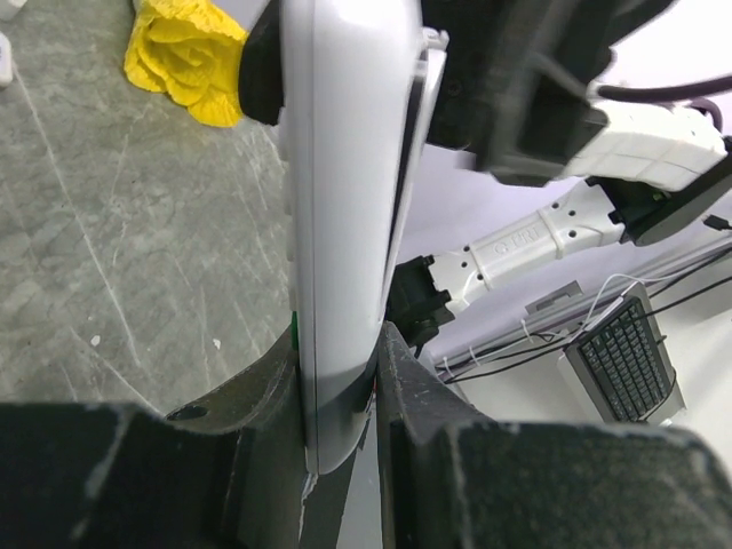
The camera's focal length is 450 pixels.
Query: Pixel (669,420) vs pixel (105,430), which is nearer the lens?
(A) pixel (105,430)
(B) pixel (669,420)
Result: (A) pixel (105,430)
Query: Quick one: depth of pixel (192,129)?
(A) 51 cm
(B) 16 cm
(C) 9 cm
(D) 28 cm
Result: (A) 51 cm
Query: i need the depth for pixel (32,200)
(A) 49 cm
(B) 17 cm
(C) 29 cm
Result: (C) 29 cm
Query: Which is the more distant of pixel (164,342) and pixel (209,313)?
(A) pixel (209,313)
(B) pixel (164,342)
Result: (A) pixel (209,313)
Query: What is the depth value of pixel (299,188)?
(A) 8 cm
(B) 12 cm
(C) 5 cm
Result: (A) 8 cm
